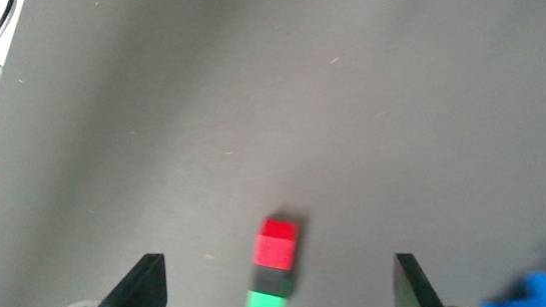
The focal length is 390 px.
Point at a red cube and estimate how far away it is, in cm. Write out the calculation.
Pixel: (276, 244)
Opposite edges: (271, 267), (279, 221)
Size in pixels = √((279 − 271)² + (267 − 221)²) = 47 px
Physical size ≈ 4.7 cm
Depth = focal length × physical size ÷ size in pixels = 390 × 4.7 ÷ 47 = 39.0 cm
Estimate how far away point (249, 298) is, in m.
0.448
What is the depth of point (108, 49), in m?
0.395
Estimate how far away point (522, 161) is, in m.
0.383
